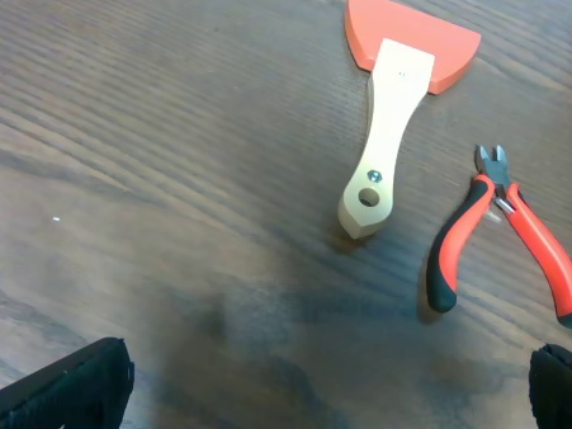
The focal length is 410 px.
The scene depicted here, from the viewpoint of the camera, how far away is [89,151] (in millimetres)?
212

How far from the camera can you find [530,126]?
24.7 cm

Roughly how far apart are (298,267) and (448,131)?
0.127 meters

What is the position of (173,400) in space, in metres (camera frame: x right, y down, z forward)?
(-0.044, 0.073, 0.166)

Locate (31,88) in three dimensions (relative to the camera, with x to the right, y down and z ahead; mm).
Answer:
(-129, -64, 226)

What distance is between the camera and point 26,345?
17.2cm

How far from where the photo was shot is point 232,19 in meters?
0.263

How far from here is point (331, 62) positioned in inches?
10.02

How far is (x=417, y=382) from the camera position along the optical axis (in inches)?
6.86

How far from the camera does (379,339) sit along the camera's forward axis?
18.2cm

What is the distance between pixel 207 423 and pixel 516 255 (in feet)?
0.556

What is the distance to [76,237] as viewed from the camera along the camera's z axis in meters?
0.193

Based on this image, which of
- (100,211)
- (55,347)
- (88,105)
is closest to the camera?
(55,347)

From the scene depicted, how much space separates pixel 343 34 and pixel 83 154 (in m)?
0.170

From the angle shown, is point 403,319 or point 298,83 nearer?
point 403,319

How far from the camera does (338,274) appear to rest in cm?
19.4

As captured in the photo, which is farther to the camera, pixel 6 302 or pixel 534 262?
pixel 534 262

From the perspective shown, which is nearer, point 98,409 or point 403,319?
point 98,409

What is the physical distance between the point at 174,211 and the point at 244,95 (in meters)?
0.079

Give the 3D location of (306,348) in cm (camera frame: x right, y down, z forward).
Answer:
(0.9, 5.8, 17.8)

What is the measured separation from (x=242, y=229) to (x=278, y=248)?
0.76 inches

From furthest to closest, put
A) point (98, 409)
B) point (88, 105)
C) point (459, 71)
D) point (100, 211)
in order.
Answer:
point (459, 71) → point (88, 105) → point (100, 211) → point (98, 409)

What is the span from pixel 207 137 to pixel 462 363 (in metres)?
0.168
